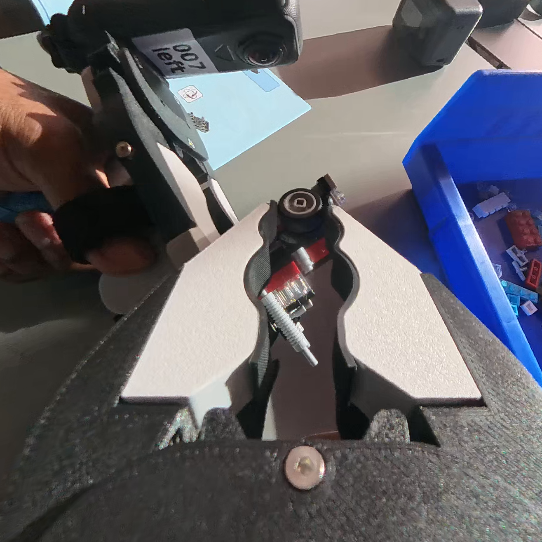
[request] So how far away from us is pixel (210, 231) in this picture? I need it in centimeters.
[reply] 14.3
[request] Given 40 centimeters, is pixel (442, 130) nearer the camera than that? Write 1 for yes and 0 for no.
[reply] 1
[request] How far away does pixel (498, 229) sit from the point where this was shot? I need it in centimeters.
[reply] 25.3
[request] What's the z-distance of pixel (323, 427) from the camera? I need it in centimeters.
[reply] 20.1
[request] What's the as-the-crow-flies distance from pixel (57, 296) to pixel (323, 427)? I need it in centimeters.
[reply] 17.4
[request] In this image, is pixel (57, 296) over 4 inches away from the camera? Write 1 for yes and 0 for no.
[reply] 1
